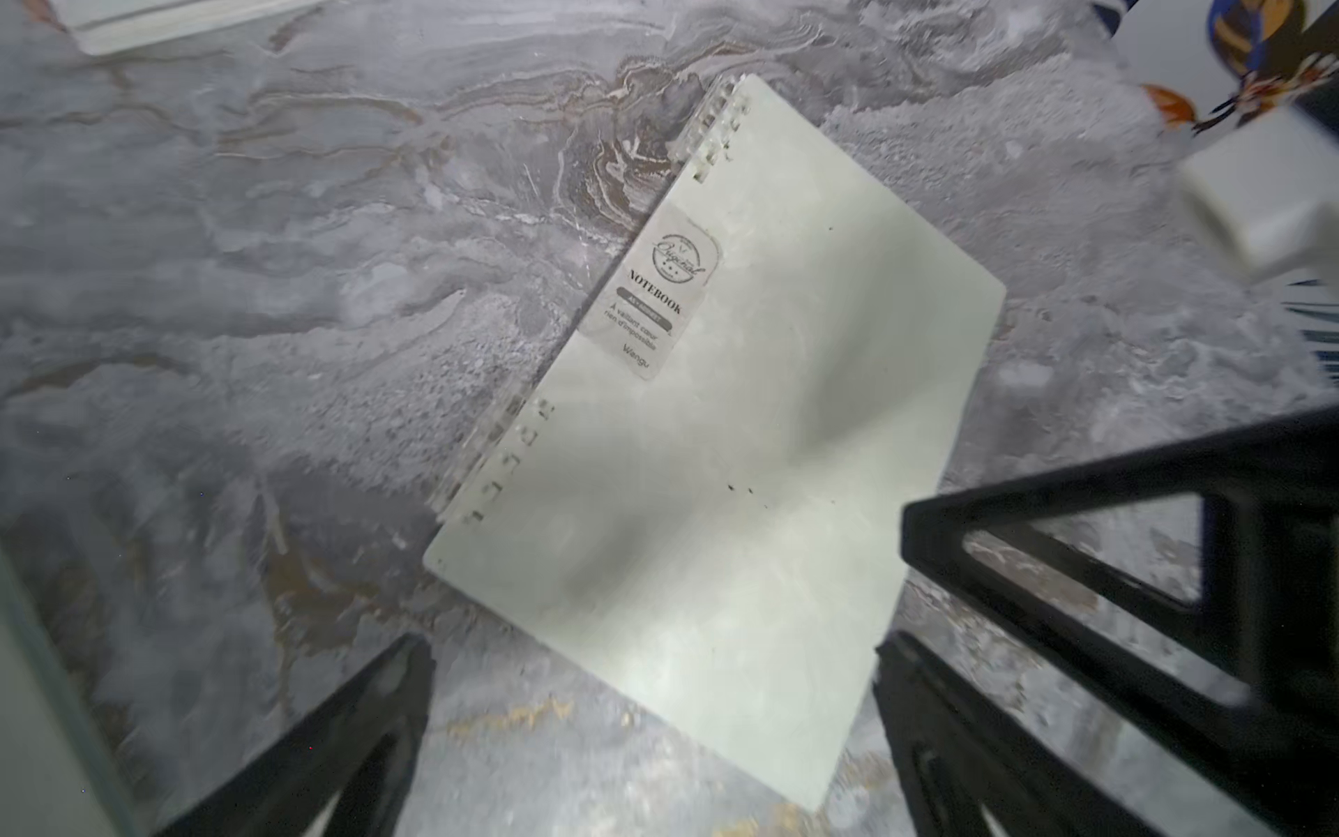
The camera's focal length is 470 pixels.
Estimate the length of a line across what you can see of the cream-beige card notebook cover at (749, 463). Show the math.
Actual span ≈ 22.4 cm
Endpoints: (609, 684), (911, 210)
Apparent span = √((911 - 609)² + (684 - 210)²) = 562 px
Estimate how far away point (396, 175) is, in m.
0.16
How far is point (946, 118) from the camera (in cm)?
23.6
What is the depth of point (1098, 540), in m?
0.21
